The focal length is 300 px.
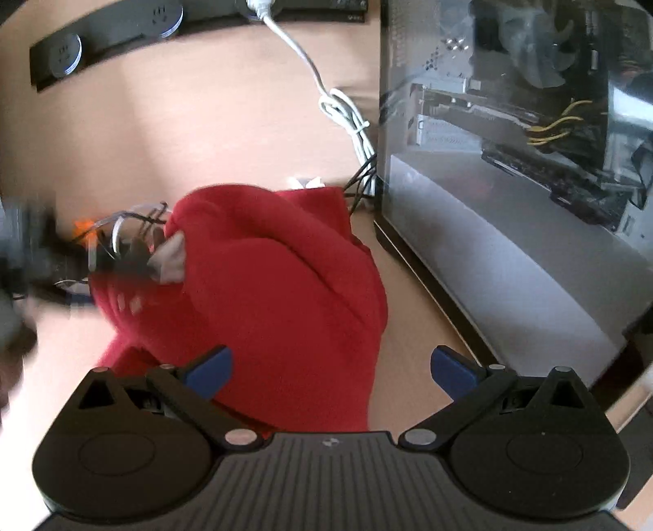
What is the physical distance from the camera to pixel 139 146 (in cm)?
34.7

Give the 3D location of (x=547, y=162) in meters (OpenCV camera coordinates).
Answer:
(0.136, -0.069, 0.146)

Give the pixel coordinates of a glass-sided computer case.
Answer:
(511, 184)

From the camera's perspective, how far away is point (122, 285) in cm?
19.3

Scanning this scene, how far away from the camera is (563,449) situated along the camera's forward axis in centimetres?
4.3

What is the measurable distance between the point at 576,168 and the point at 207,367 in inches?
8.16

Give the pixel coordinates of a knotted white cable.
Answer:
(346, 117)

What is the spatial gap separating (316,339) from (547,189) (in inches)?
6.87

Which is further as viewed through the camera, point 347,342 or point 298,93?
point 298,93

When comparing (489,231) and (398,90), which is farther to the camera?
(398,90)

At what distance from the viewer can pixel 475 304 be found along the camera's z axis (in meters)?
0.237

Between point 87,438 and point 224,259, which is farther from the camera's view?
point 224,259

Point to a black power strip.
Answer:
(123, 44)

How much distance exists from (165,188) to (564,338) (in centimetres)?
48.3

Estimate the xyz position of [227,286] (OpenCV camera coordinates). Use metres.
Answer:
(-0.065, 0.009, 0.193)

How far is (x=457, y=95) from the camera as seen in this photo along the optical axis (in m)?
0.212

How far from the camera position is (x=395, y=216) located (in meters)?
0.367

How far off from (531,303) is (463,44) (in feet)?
0.678

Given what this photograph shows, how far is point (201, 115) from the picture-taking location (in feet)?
1.149

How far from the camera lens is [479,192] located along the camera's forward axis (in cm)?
21.6
